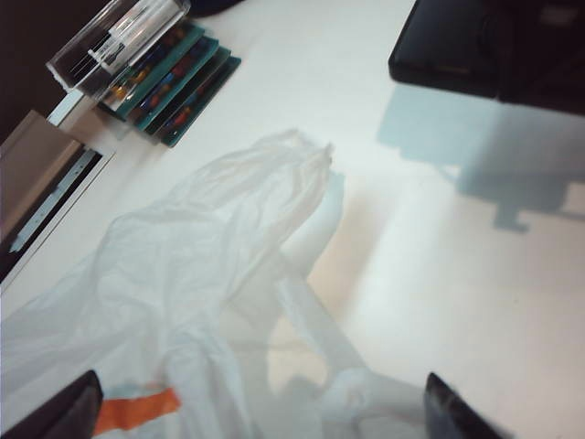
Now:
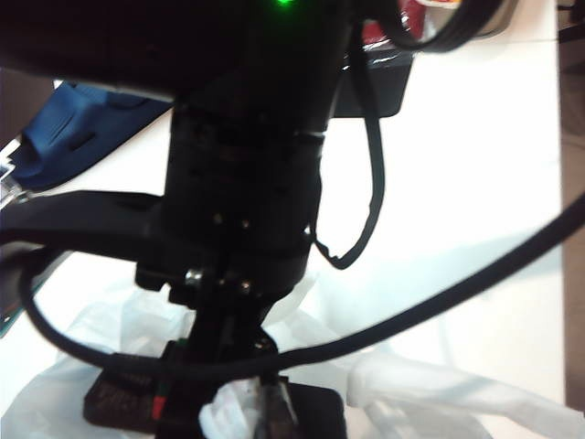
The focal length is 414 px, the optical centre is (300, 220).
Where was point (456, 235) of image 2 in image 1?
out of view
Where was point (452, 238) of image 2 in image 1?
out of view
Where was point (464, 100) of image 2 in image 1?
out of view
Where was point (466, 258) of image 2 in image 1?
out of view
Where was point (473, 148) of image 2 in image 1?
out of view
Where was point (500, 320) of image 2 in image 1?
out of view
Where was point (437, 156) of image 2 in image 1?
out of view
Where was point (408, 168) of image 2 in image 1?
out of view
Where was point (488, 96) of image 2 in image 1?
out of view
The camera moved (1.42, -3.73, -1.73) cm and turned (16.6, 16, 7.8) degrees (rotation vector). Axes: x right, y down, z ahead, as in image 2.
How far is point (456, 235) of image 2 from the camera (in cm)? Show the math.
Match in image 1: out of view, so can't triangulate
Depth by eye ≈ 34.4 cm
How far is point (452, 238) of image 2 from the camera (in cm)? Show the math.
Match in image 1: out of view, so can't triangulate
Depth by eye ≈ 34.4 cm
